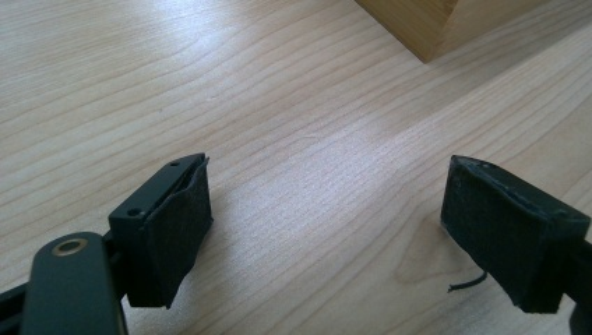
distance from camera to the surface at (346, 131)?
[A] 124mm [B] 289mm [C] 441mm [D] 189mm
A

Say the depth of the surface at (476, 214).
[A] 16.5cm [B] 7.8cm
B

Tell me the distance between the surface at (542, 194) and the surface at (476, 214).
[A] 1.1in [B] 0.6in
B

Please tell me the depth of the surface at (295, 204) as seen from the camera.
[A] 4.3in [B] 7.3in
A

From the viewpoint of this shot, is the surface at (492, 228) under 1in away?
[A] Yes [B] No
B

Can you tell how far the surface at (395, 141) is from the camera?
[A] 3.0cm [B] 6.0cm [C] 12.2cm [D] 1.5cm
C

